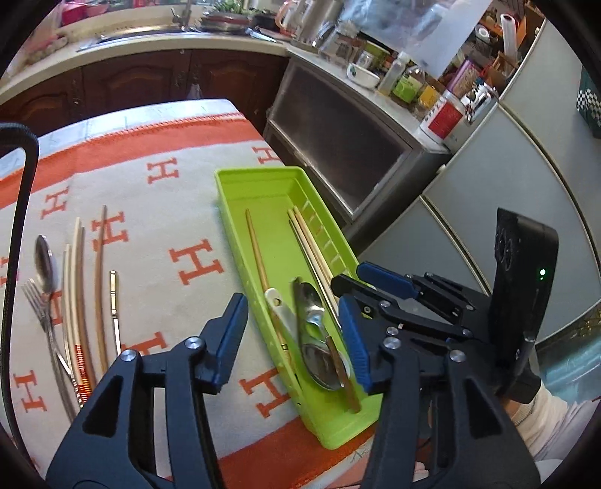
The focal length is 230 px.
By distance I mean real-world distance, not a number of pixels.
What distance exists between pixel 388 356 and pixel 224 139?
1.270 feet

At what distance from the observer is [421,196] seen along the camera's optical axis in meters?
0.537

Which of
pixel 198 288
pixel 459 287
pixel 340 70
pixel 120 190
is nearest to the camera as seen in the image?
pixel 459 287

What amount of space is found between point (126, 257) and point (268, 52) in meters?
0.833

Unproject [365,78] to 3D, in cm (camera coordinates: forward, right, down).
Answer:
(55.6, 21.6, -47.8)

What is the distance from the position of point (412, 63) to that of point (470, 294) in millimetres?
815

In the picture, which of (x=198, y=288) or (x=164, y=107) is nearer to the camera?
(x=198, y=288)

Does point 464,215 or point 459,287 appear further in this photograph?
point 464,215

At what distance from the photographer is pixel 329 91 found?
625 mm

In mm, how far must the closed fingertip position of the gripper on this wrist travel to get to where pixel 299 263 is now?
137

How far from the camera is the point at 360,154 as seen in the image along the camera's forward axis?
62.8cm

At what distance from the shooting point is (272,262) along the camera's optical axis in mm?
255

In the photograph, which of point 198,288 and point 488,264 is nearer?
point 198,288

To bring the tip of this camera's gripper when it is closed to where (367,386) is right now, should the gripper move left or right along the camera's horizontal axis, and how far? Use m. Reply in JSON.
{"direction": "right", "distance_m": 0.025}

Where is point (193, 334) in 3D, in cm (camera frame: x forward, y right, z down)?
(18.2, -9.2, 8.9)

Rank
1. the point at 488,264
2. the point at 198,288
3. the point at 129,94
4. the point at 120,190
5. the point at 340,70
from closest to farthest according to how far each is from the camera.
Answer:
1. the point at 198,288
2. the point at 120,190
3. the point at 488,264
4. the point at 129,94
5. the point at 340,70

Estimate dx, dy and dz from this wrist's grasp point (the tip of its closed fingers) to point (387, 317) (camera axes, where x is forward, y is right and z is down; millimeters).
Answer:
(-2, 58, 16)

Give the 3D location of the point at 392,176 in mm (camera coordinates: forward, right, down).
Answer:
(568, 264, -159)

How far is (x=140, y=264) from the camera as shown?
197 millimetres

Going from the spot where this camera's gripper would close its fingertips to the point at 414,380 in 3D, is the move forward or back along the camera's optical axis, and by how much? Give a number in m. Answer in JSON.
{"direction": "back", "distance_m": 0.075}

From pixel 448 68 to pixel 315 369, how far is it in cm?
102.8

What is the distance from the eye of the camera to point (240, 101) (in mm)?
795

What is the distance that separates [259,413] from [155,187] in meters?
0.282

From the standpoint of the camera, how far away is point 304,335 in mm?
206

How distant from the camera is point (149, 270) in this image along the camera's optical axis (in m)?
0.198

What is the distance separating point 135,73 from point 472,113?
3.251 ft

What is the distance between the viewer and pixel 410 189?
59.4cm
